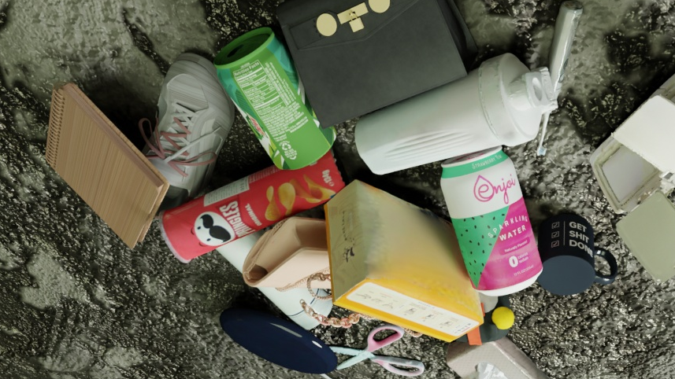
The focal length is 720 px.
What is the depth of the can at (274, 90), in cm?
81.7
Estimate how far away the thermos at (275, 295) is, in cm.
102.8
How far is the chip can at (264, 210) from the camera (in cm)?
89.6
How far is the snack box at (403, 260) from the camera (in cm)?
88.3
